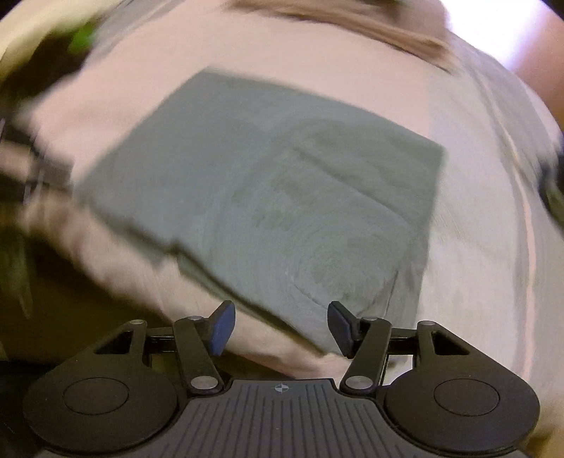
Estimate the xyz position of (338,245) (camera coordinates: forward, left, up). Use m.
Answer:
(0.262, -0.063, -0.003)

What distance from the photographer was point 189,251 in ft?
0.838

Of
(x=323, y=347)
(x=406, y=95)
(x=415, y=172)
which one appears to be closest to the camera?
(x=323, y=347)

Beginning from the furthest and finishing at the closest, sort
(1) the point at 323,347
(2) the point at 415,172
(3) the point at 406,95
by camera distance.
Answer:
(3) the point at 406,95, (2) the point at 415,172, (1) the point at 323,347

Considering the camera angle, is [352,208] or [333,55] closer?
[352,208]

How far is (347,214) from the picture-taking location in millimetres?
276

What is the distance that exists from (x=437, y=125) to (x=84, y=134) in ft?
2.100

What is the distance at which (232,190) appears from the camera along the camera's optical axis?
0.915 ft

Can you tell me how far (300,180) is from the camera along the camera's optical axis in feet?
0.944

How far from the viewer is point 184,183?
11.29 inches

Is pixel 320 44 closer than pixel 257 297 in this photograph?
No

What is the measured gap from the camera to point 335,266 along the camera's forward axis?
0.254 metres

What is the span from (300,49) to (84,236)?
1.837 ft

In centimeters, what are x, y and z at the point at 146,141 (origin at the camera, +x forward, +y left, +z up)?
(32.9, 18.8, 14.8)

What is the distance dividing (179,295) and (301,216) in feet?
0.494

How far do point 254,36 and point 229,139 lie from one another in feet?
1.369

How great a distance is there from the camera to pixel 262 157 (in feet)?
0.982

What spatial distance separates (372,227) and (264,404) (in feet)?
0.831

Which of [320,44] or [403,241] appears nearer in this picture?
[403,241]

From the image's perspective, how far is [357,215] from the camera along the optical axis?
27.7cm

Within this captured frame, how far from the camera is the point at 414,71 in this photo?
47.4 cm

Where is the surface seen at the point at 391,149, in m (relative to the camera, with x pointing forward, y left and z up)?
(0.320, -0.157, 0.128)
